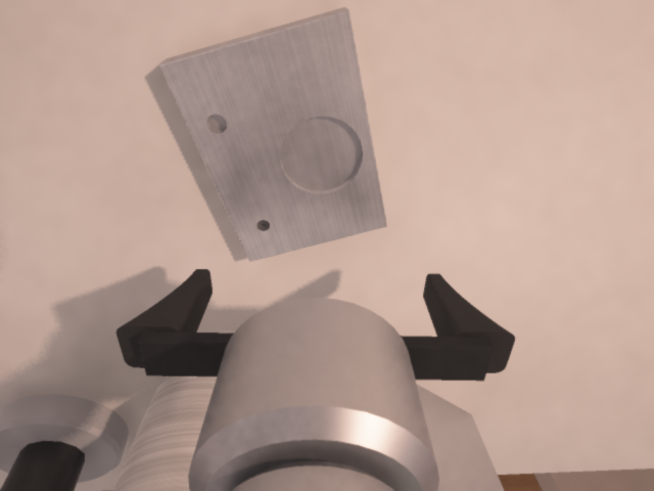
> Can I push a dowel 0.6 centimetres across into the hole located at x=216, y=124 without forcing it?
yes
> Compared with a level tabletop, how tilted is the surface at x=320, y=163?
~0°
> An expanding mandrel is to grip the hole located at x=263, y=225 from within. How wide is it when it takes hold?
~0.7 centimetres
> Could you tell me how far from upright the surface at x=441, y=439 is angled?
~0°
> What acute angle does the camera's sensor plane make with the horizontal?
~36°
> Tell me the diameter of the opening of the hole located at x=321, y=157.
~3.8 centimetres
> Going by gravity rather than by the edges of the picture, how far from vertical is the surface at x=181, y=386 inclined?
~9°
